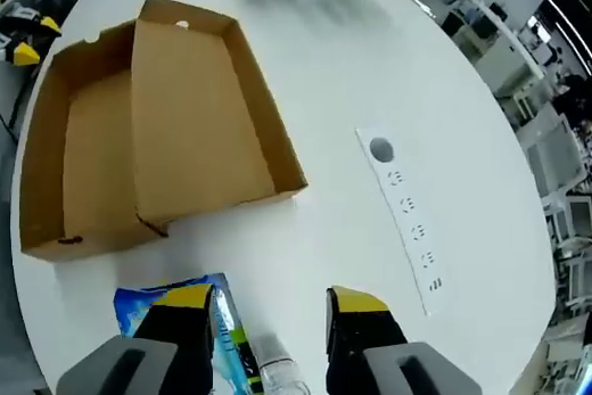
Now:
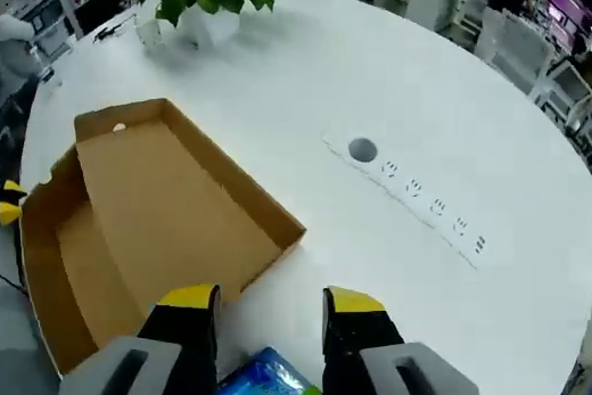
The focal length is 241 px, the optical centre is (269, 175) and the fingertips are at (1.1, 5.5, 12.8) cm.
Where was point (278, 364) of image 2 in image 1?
[221, 293]
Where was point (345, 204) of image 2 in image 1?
[346, 185]
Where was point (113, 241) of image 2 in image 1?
[138, 122]
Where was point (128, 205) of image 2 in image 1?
[164, 93]
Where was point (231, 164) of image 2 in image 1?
[271, 104]
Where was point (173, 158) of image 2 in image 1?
[220, 74]
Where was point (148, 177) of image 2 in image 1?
[192, 78]
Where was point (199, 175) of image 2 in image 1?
[237, 101]
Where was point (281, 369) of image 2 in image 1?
[223, 298]
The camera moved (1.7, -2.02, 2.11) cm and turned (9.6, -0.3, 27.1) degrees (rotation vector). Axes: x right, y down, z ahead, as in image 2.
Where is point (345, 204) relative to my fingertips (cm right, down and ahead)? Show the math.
In image 1: (346, 185)
Lens distortion: too large to triangulate
Depth by eye ≈ 27.2 cm
Right of the camera ≈ 8.9 cm
Down from the camera ≈ 3.4 cm
From the fingertips = (right, down, depth) - fingertips = (8.9, 3.4, 27.2) - (1.1, 5.5, 12.8) = (7.8, -2.1, 14.4) cm
Between the fingers? no
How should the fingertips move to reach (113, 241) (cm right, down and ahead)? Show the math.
In image 1: (138, 122)
Lens distortion: too large to triangulate
Depth by eye ≈ 18.1 cm
Right of the camera ≈ -14.3 cm
Down from the camera ≈ 6.1 cm
From the fingertips = (right, down, depth) - fingertips = (-14.3, 6.1, 18.1) - (1.1, 5.5, 12.8) = (-15.4, 0.6, 5.3) cm
Between the fingers? no
